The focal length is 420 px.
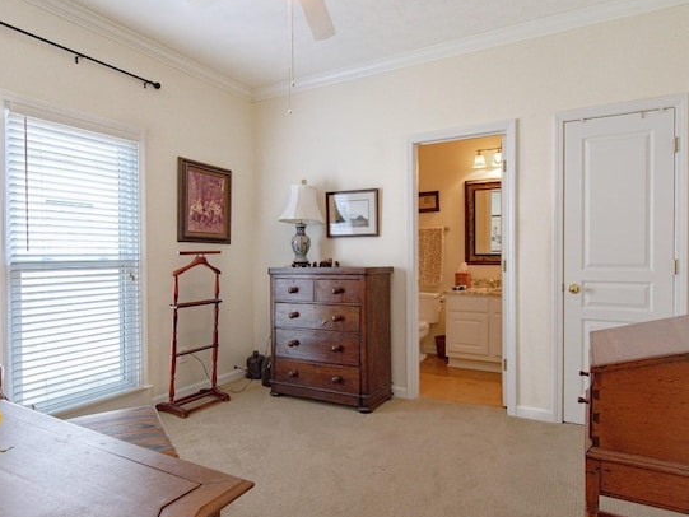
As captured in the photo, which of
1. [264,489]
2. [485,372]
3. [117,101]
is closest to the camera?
[264,489]

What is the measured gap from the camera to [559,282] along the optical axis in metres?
2.81

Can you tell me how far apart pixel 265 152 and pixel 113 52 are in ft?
4.83

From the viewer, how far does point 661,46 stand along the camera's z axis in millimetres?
2501

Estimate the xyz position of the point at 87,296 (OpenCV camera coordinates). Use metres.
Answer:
(-1.70, 0.25, 2.87)

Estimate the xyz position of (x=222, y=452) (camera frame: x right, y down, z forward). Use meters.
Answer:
(-0.72, 1.14, 2.52)

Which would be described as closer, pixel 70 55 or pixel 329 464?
pixel 329 464

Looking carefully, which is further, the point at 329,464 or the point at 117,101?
the point at 117,101

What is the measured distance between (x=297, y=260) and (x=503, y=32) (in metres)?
2.33

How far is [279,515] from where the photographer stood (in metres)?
1.89

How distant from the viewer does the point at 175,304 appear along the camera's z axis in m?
3.21

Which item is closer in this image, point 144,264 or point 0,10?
point 0,10

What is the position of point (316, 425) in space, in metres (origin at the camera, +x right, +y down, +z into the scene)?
(-0.19, 1.14, 2.89)

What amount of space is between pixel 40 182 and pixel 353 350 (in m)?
2.28

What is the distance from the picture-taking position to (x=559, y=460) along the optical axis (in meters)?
2.31

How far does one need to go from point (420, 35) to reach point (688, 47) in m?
1.66

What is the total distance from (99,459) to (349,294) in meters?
2.18

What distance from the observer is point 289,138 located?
13.1 feet

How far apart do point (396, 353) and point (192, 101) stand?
2710 mm

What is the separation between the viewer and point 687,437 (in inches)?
39.1

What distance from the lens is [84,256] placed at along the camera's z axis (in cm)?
285

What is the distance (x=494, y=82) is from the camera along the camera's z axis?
3.04 metres

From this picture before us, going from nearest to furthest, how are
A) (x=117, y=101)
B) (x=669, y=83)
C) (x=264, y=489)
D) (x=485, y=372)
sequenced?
(x=264, y=489)
(x=669, y=83)
(x=117, y=101)
(x=485, y=372)
